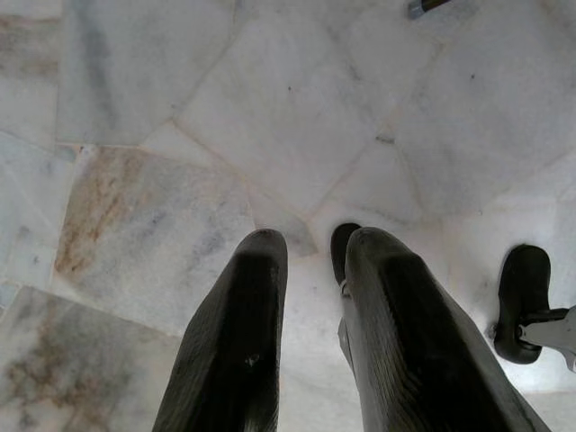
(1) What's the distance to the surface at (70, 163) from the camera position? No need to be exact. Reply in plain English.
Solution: Seen from the camera, the surface at (70, 163) lies at a depth of 72 cm.
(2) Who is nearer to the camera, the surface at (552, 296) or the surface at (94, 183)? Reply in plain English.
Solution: In this photo, of the surface at (552, 296) and the surface at (94, 183), the one closer to the camera is the surface at (552, 296).
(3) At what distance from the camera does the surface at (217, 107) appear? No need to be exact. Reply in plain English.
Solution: Looking through the camera, the surface at (217, 107) is about 68 cm away.
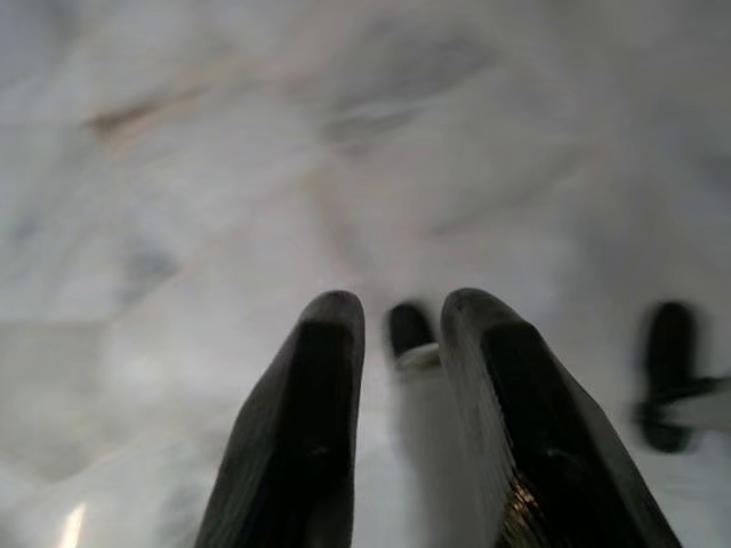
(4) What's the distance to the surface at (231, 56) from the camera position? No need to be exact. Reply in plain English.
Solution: Seen from the camera, the surface at (231, 56) lies at a depth of 72 cm.
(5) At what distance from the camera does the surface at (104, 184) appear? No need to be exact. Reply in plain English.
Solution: Looking through the camera, the surface at (104, 184) is about 74 cm away.
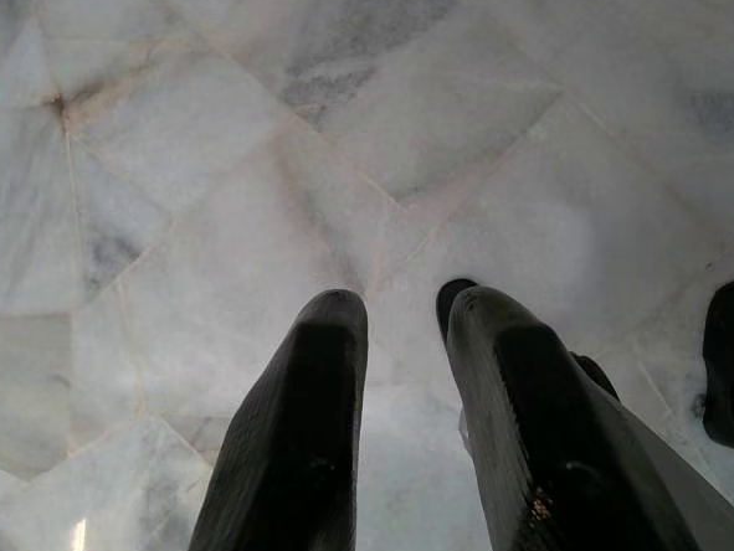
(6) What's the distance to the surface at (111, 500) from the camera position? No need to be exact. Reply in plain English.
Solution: Seen from the camera, the surface at (111, 500) lies at a depth of 76 cm.
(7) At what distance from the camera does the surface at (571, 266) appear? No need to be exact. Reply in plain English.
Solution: Looking through the camera, the surface at (571, 266) is about 64 cm away.
